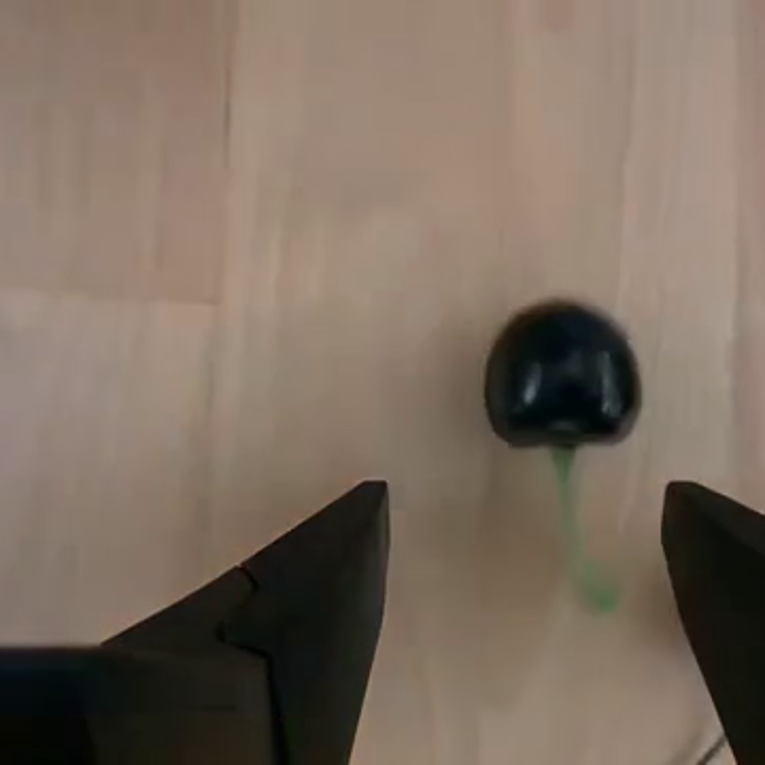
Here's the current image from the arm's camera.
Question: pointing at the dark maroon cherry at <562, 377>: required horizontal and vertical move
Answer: right: 0.008 m, up: 0.020 m

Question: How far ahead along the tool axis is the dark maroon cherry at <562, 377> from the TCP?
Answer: 0.006 m

